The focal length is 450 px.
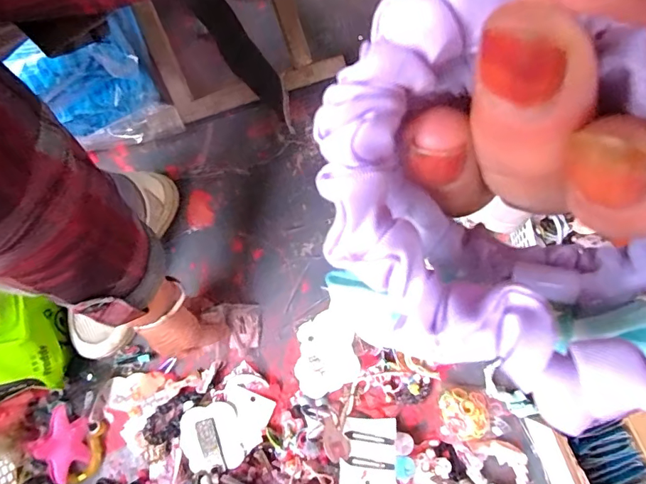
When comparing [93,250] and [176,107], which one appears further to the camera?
[176,107]

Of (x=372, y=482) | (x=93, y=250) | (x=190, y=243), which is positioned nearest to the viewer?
(x=93, y=250)

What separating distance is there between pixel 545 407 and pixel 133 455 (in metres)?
0.61

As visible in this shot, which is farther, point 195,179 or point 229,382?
point 195,179

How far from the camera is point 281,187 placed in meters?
0.64

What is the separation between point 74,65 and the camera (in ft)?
1.68

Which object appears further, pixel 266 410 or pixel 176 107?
pixel 176 107

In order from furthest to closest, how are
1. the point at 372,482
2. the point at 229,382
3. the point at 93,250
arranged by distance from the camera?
the point at 229,382 > the point at 372,482 > the point at 93,250

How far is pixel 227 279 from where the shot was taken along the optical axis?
60.1 centimetres

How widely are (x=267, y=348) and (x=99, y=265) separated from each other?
0.27m

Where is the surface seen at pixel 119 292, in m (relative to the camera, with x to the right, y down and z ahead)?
(-0.170, 0.042, 0.382)

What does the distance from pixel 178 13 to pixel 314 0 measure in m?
0.20

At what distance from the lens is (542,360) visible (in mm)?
60

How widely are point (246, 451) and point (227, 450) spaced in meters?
0.02

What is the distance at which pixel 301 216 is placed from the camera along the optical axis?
624 mm

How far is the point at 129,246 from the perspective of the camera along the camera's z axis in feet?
1.24

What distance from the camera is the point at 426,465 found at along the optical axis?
0.52 meters

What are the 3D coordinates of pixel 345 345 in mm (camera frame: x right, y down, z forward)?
(27, 128, 554)

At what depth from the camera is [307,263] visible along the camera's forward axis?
1.986 feet

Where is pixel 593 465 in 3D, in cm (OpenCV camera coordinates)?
(27.3, 22.6, 44.4)

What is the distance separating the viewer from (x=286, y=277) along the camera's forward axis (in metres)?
0.60

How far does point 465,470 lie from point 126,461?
40.6 centimetres

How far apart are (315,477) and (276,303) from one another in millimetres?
213
